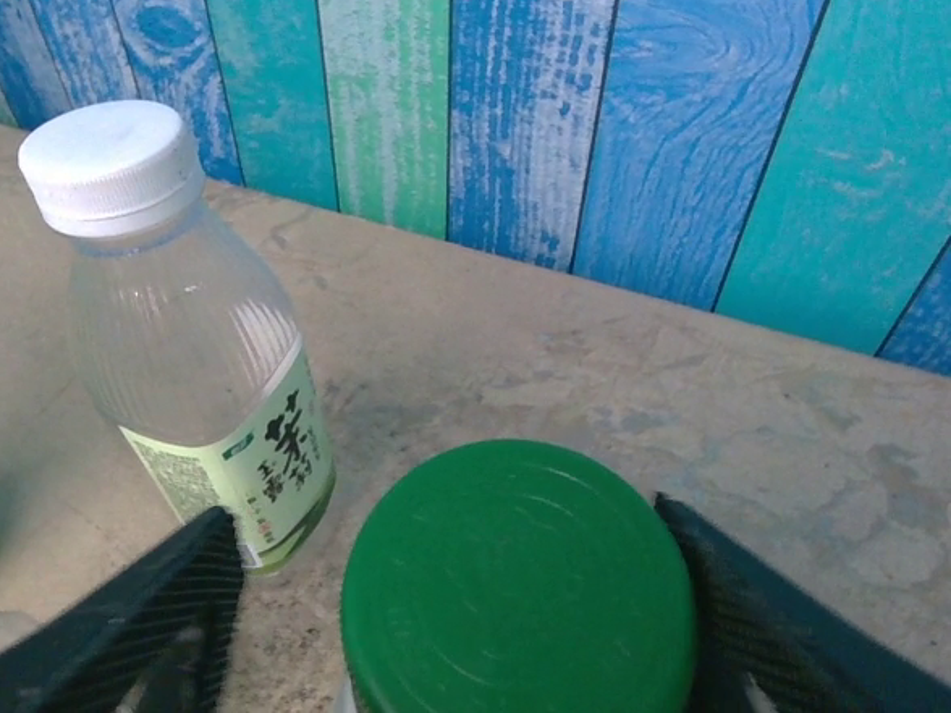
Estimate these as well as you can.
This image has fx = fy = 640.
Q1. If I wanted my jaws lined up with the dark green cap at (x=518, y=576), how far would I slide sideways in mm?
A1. 9 right

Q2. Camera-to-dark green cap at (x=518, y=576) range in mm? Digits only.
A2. 73

